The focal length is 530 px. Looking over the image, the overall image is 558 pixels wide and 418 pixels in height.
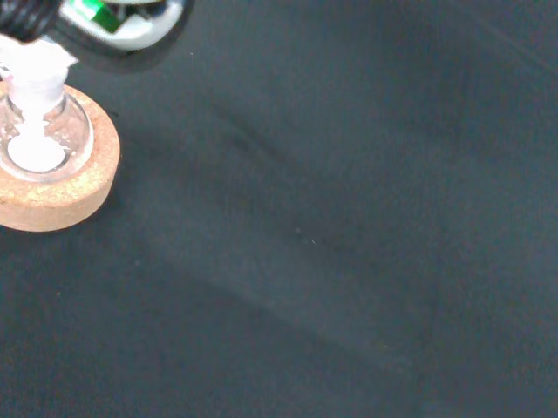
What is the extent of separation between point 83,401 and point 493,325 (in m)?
0.282

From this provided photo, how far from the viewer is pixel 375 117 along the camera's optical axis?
438mm

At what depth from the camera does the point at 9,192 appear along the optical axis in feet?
0.847

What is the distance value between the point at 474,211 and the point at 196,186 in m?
0.234

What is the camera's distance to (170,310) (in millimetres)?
294

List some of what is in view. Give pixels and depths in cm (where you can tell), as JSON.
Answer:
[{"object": "cork ring", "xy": [62, 197]}, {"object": "flask", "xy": [43, 130], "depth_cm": 25.4}]

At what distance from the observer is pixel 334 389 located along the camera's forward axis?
0.314 metres

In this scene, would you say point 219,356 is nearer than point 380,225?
Yes

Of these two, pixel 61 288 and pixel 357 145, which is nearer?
pixel 61 288

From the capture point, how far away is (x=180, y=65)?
0.377 meters

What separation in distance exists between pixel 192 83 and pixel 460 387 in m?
0.274

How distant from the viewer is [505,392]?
366 millimetres

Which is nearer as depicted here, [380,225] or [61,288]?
[61,288]

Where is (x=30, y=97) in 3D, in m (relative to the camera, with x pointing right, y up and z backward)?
(-0.108, 0.048, -0.231)

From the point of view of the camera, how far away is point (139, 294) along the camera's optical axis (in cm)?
29.1

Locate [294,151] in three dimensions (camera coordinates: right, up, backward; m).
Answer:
(0.009, 0.043, -0.385)

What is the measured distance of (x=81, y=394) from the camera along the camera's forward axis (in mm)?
258

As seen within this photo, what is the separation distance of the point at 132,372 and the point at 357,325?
141 mm
